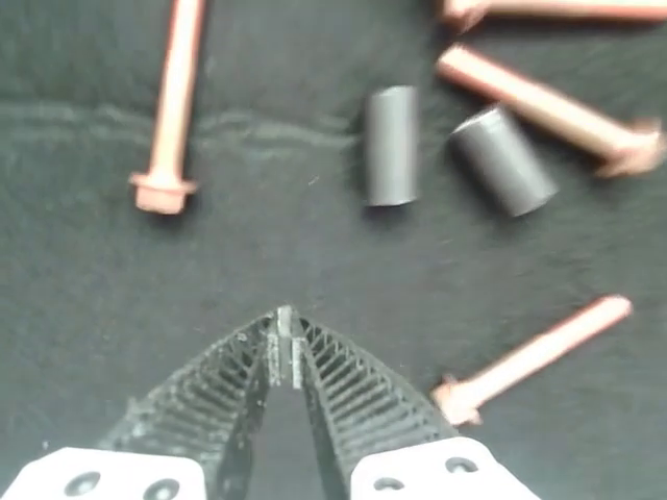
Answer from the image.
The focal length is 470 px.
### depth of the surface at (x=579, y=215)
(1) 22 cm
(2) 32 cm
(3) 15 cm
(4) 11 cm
3

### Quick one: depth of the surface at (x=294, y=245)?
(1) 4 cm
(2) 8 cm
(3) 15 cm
3

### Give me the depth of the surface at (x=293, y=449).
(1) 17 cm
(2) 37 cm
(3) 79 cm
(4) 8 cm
1

